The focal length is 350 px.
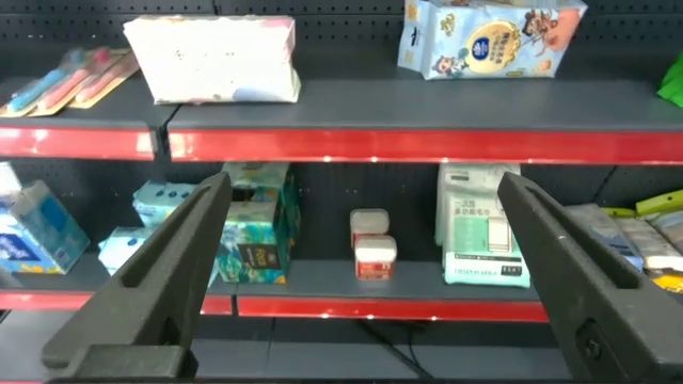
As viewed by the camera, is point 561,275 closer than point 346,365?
Yes

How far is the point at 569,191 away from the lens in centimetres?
90.0

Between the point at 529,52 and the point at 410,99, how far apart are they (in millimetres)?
192

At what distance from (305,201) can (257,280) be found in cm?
23.4

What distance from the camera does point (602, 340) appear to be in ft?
0.250

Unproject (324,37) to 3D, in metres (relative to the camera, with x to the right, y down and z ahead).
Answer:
(-0.023, -0.303, 0.663)

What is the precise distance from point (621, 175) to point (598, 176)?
56mm

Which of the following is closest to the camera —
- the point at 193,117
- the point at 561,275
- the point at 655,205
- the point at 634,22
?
the point at 561,275

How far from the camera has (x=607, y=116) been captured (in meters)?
0.427

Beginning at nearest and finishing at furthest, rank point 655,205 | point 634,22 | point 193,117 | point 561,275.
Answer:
point 561,275 → point 193,117 → point 634,22 → point 655,205

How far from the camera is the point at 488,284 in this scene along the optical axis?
72.8 centimetres

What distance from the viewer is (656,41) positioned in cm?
63.2

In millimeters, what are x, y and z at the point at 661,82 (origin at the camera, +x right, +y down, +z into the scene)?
(469, -168, 502)

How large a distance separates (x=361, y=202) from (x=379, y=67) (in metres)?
0.381

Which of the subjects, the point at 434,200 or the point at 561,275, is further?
the point at 434,200

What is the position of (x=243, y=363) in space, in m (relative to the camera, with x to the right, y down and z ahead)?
(-0.267, 0.474, 1.010)

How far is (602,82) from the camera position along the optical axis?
1.652 feet

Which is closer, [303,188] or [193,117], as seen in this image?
[193,117]

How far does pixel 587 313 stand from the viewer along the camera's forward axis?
0.081 m

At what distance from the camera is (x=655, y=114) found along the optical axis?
1.404 ft

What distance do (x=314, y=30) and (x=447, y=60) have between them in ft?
0.906

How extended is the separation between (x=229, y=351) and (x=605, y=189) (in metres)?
1.121

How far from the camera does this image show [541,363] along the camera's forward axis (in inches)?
38.87
